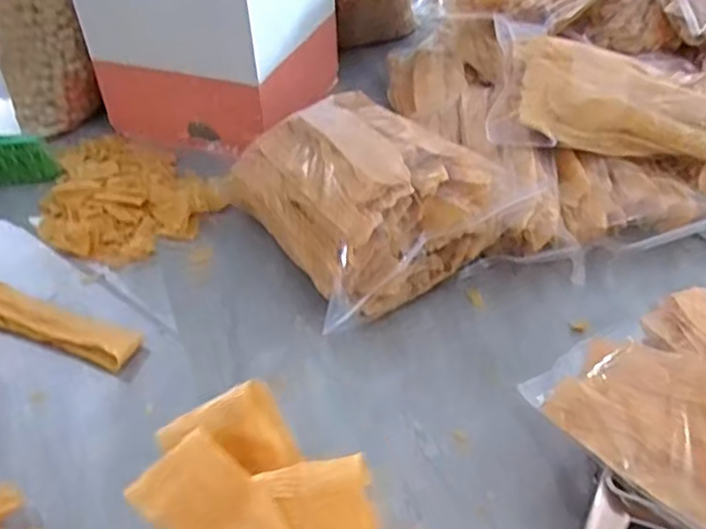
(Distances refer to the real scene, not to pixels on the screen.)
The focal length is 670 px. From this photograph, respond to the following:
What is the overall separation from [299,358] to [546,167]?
1.741 ft

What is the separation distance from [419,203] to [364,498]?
665 millimetres

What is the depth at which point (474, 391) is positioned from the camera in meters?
0.95

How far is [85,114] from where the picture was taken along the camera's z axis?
1.45 m

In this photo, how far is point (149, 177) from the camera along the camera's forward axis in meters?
1.28

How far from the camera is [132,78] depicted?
4.496ft

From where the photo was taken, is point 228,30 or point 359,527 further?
point 228,30

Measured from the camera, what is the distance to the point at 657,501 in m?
0.69

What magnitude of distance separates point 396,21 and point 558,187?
2.436 ft

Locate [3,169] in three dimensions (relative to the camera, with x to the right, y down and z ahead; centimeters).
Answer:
(-66.6, -18.1, 130.5)

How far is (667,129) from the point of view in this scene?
1113 millimetres

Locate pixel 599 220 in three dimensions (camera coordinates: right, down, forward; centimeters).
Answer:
(41.6, -7.4, 110.5)

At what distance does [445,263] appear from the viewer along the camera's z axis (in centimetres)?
106.5

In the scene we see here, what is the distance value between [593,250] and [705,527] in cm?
53.7

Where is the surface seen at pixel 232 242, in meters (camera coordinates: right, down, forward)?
(-0.212, -0.038, 1.189)

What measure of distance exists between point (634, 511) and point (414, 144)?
594 millimetres

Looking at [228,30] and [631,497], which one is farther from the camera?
[228,30]

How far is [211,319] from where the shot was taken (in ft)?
3.53

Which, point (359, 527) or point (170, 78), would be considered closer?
point (359, 527)

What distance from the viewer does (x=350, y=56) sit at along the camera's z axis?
165.5 cm

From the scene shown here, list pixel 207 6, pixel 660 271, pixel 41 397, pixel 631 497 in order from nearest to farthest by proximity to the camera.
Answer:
pixel 631 497 → pixel 41 397 → pixel 660 271 → pixel 207 6

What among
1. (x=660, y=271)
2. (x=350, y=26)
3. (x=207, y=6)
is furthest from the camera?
(x=350, y=26)

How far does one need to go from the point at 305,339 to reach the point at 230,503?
0.64m
